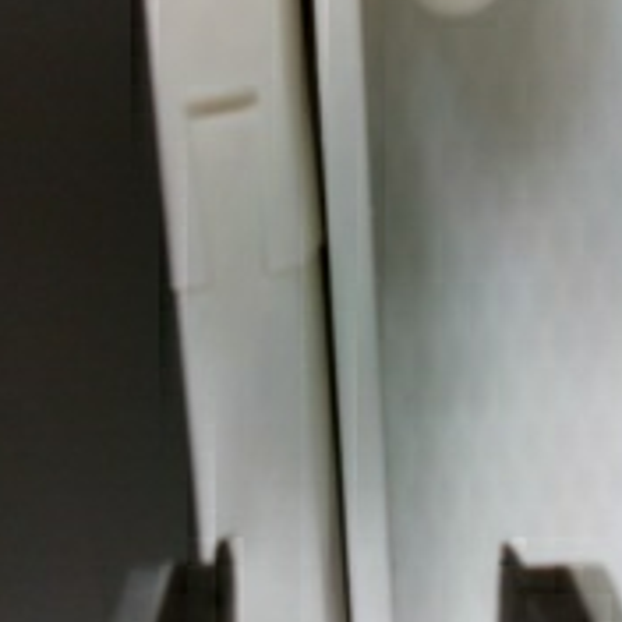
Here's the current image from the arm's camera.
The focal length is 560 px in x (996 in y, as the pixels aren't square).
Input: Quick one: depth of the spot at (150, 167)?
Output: About 4.6 inches.
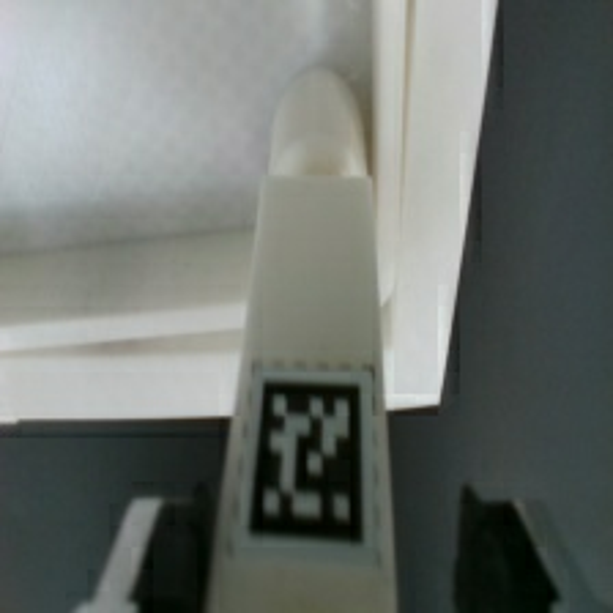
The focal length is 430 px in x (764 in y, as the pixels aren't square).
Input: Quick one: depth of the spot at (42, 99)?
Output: About 6.0 inches.
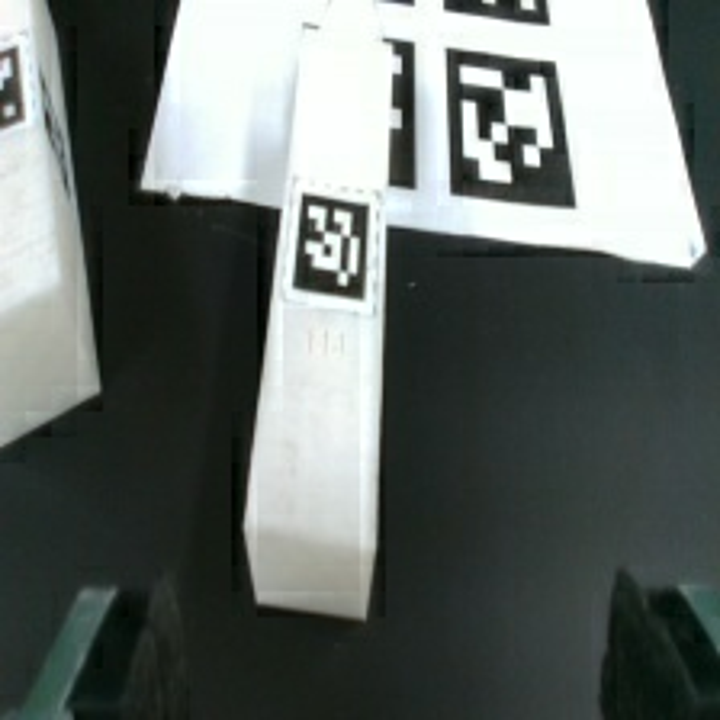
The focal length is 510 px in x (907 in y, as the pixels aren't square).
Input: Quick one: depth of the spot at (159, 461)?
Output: About 5.9 inches.
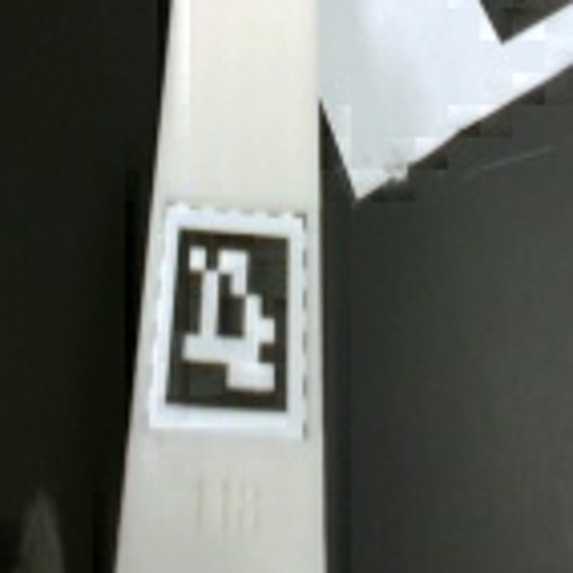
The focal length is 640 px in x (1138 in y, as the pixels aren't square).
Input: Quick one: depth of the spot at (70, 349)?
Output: About 5.4 inches.
